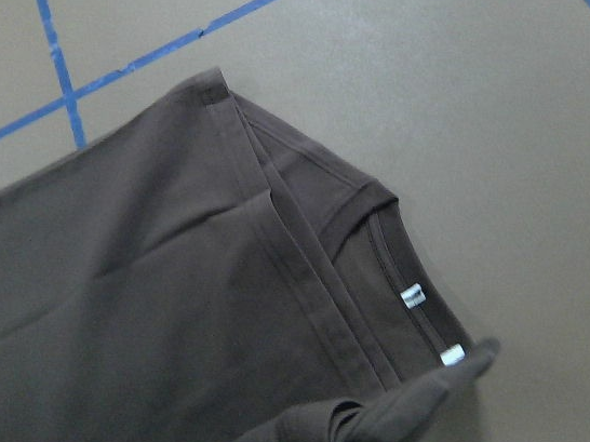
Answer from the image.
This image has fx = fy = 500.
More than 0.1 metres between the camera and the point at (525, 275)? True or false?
true
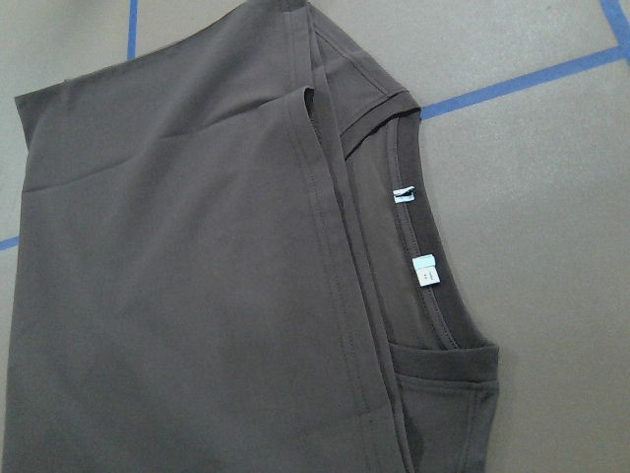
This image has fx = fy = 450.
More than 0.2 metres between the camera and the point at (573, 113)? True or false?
true
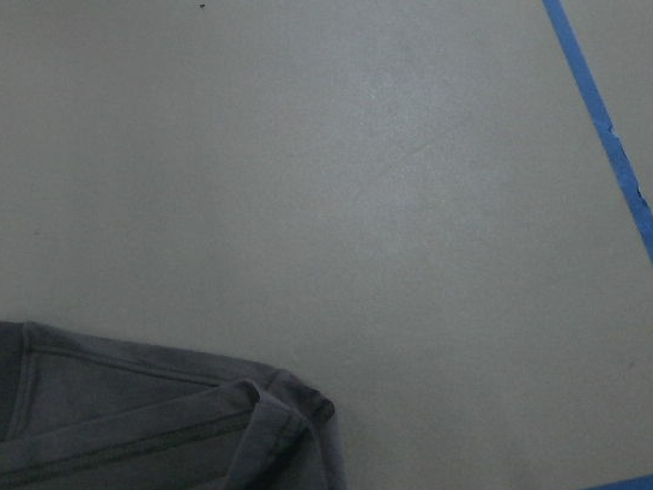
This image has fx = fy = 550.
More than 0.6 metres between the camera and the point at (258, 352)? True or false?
false
